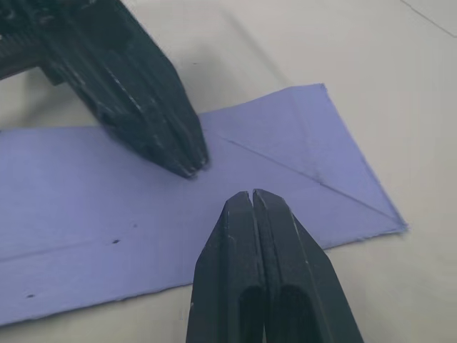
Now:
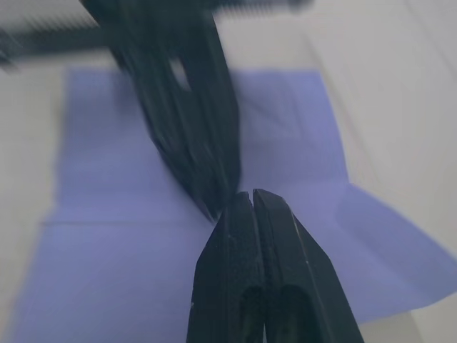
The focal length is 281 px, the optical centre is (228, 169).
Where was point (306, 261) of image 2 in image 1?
on the gripper
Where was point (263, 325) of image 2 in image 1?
on the gripper
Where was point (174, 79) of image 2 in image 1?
moved
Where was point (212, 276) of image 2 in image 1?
on the gripper
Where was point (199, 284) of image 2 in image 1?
on the gripper
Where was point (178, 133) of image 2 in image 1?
moved
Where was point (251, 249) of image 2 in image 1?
on the gripper
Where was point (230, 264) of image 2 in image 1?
on the gripper
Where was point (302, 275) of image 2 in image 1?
on the gripper
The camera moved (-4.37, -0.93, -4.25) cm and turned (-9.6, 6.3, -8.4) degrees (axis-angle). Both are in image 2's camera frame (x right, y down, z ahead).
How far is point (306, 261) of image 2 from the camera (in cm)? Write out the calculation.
In image 1: it moves with the camera, so can't triangulate
Estimated depth: about 6.2 cm
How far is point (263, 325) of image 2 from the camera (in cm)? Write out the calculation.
In image 1: it moves with the camera, so can't triangulate
Estimated depth: about 5.8 cm
